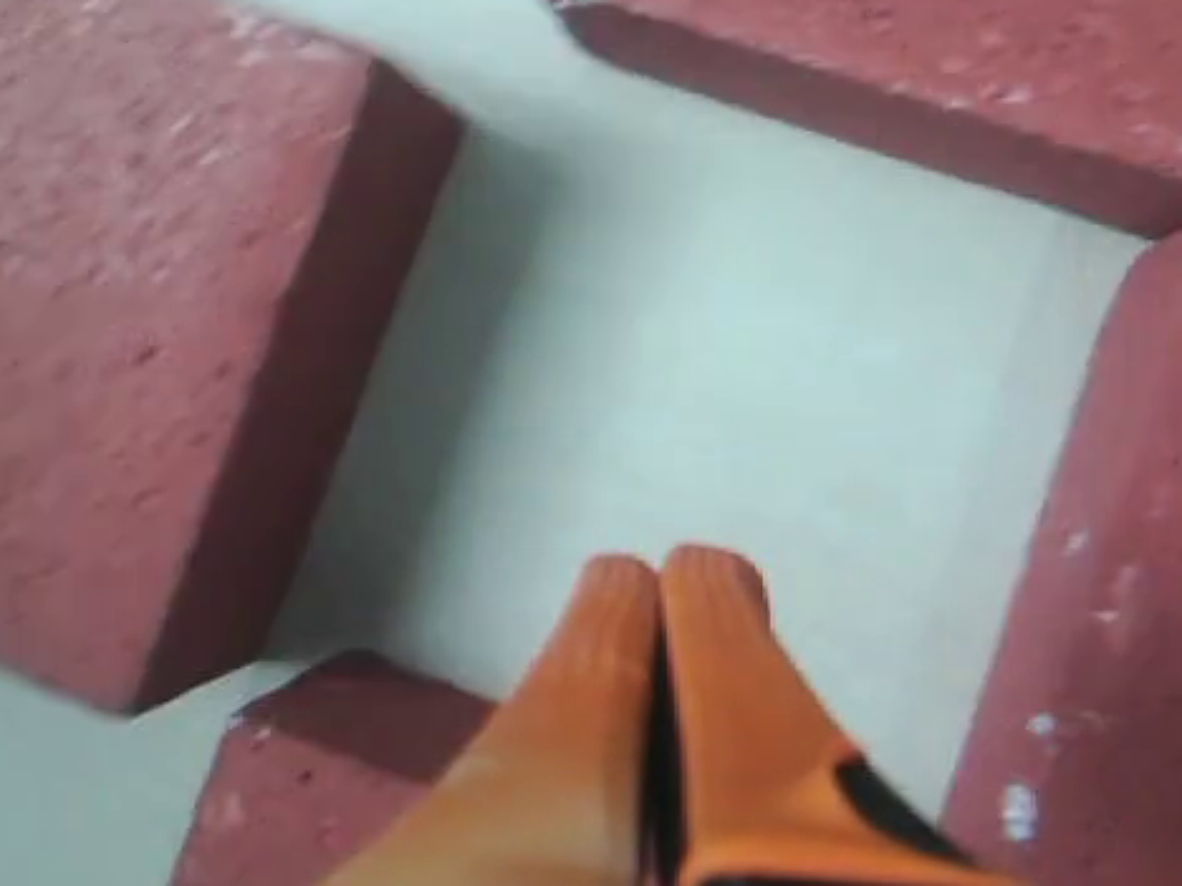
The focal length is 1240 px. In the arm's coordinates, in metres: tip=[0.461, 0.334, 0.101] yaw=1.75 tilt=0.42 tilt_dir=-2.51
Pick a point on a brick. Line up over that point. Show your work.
Brick: pixel (150, 200)
Spot straight below the gripper: (769, 498)
Gap right in the picture: about -0.098 m
Gap up in the picture: about 0.050 m
Picture right, in the arm's axes = (cos(yaw), sin(yaw)) = (cos(1.75), sin(1.75)) = (-0.178, 0.984)
Picture up, in the arm's axes = (-sin(yaw), cos(yaw)) = (-0.984, -0.178)
Move = gap right * picture right + gap up * picture up = -0.098 * (-0.178, 0.984) + 0.050 * (-0.984, -0.178) = (-0.032, -0.105) m
New position = tip + move = (0.461, 0.334) + (-0.032, -0.105) = (0.429, 0.229) m
Length of the move = sqrt((-0.032)^2 + (-0.105)^2) = 0.110 m
Lined up before moving (within 0.02 m)? 0.110 >= 0.02, so no
